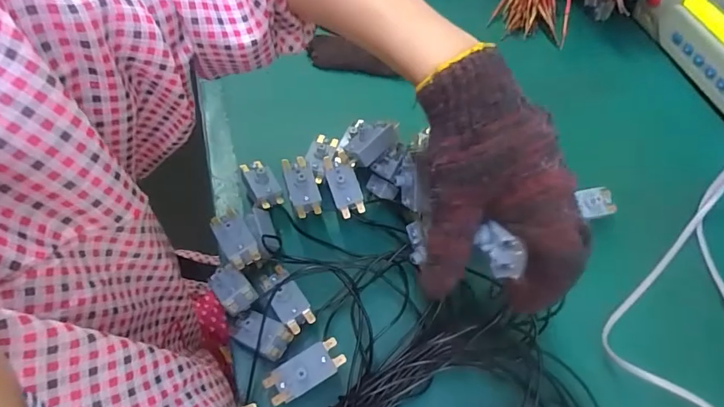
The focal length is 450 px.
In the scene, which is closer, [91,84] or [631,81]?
[91,84]

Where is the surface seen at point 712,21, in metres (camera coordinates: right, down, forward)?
(0.382, -0.198, 0.489)

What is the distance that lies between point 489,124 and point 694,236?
328mm

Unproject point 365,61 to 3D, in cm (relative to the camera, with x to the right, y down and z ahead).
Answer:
(0.4, -18.3, 57.8)

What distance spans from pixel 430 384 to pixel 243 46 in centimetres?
29.6

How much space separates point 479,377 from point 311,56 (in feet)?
1.40

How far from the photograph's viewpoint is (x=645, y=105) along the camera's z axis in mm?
527

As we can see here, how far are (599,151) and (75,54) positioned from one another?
0.52 m

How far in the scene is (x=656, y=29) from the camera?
557 millimetres

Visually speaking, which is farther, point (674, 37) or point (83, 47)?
point (674, 37)

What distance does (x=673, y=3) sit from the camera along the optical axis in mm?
525

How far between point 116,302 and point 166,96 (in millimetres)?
126

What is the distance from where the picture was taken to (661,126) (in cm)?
51.3

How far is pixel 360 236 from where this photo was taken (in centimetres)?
45.0

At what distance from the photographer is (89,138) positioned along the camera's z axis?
0.682 feet

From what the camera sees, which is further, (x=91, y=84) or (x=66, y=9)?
(x=91, y=84)

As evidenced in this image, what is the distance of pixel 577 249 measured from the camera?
0.23 m

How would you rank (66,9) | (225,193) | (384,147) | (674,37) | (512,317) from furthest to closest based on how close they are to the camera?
(674,37) > (225,193) > (384,147) > (512,317) > (66,9)

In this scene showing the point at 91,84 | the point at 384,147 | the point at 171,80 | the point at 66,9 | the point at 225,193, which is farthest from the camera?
the point at 225,193

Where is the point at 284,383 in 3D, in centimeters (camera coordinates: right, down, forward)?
(-6.1, 14.2, 35.3)

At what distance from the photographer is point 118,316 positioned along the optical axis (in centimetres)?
24.9

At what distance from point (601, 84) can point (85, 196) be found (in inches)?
22.22

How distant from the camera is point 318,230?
18.10 inches
